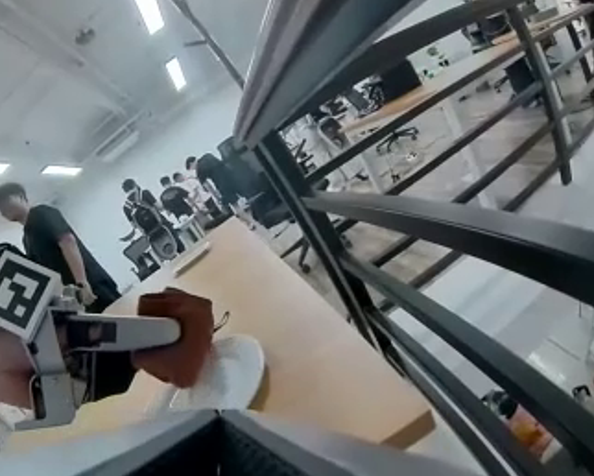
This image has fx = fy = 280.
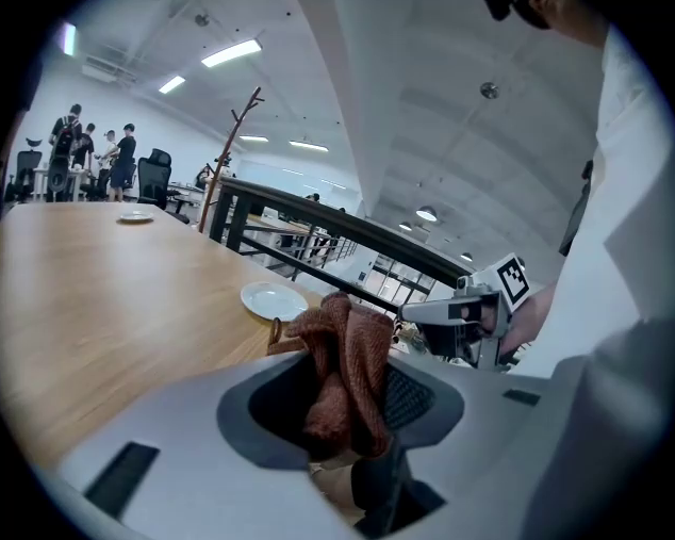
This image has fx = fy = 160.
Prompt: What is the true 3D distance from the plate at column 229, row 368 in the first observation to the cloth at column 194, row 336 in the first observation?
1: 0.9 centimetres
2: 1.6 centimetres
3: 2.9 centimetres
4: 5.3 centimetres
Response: 4

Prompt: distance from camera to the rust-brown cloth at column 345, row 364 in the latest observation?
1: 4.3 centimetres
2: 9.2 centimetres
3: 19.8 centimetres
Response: 2

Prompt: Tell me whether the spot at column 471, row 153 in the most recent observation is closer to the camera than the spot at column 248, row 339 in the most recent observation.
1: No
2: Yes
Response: 1

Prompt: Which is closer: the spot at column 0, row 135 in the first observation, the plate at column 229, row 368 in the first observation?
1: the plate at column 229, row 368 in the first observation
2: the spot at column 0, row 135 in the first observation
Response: 1

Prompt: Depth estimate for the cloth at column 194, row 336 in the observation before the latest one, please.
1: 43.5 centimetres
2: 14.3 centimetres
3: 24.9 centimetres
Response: 3

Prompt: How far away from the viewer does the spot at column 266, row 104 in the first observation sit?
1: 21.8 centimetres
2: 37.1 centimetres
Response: 2

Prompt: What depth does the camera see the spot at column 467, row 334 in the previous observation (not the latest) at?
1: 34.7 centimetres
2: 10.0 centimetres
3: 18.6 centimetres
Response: 1

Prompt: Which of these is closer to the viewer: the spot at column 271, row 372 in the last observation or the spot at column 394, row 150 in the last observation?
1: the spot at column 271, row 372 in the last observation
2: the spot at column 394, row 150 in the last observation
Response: 1

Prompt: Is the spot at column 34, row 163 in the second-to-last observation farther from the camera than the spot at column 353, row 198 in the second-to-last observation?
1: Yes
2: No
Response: 1

